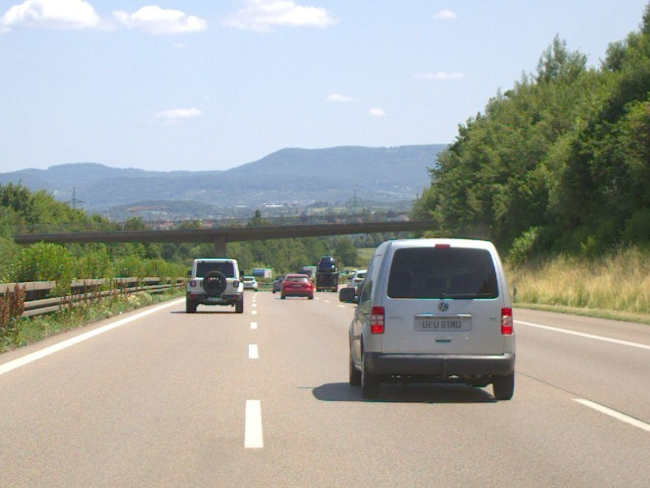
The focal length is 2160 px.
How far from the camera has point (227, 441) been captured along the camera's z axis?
1820cm

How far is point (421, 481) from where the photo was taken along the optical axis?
1516 cm

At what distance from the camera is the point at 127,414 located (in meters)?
21.5

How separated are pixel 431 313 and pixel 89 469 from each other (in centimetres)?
768

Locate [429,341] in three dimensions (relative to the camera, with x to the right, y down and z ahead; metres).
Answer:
(1.10, 1.01, 22.81)

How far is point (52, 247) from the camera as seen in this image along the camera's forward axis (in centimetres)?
5266

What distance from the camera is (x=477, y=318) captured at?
22.8 m

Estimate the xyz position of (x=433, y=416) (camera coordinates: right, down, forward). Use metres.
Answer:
(1.07, 1.69, 21.35)

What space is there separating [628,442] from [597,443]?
28 centimetres

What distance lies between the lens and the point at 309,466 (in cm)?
1612

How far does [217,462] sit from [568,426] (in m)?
5.23

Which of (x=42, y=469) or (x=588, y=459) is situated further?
(x=588, y=459)

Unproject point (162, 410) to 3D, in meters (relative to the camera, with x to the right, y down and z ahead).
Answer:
(-1.64, 1.67, 21.81)

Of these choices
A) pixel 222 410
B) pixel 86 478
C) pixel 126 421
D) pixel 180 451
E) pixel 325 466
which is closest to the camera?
pixel 86 478

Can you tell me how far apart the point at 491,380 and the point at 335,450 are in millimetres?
6015

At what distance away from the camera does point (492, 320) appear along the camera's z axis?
74.8 feet

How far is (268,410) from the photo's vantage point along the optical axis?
22.0 meters

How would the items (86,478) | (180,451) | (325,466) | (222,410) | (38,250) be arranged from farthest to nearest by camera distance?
1. (38,250)
2. (222,410)
3. (180,451)
4. (325,466)
5. (86,478)

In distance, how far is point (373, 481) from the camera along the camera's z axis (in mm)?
15244

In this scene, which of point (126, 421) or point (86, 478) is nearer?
point (86, 478)

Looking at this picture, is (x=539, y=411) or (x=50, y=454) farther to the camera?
(x=539, y=411)

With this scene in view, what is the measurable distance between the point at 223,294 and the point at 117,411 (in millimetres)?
48638

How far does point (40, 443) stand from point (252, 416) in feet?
11.5
